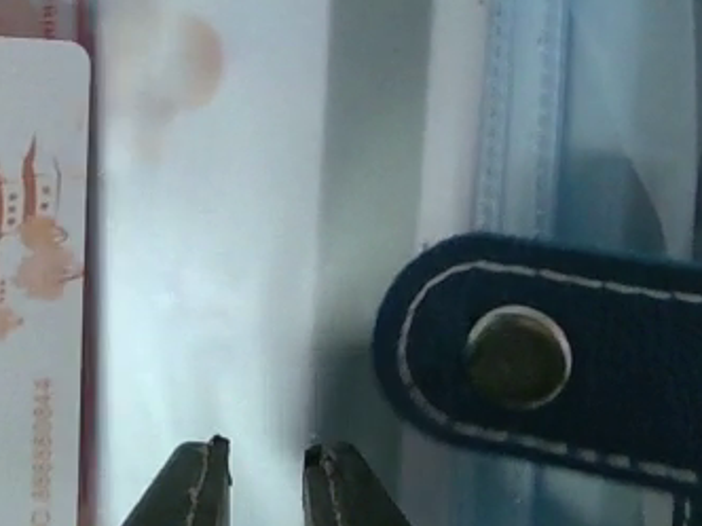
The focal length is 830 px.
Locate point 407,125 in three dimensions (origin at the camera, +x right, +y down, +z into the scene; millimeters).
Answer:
(6, -15, 92)

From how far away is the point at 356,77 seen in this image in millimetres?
93

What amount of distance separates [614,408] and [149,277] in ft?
0.21

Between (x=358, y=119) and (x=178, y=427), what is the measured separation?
5.1 cm

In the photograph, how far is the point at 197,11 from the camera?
4.02 inches

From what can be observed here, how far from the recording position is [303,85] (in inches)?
3.80

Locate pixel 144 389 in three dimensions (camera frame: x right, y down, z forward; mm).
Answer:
(-29, 18, 118)

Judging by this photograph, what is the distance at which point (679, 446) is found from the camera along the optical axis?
3.07 inches

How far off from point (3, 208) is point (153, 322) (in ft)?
0.09

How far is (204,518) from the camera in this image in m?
0.08

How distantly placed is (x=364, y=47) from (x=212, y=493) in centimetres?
5.0

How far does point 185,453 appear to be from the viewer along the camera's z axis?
89 millimetres

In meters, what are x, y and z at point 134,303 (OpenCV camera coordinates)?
(-0.031, 0.006, 0.116)

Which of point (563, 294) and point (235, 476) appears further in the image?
point (235, 476)

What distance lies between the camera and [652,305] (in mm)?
76

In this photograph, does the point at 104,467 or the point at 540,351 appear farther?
the point at 104,467

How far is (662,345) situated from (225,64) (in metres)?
0.06

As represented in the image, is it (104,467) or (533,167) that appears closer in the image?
(533,167)

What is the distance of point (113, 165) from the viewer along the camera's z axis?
0.11m

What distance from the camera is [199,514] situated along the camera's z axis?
7.8 centimetres
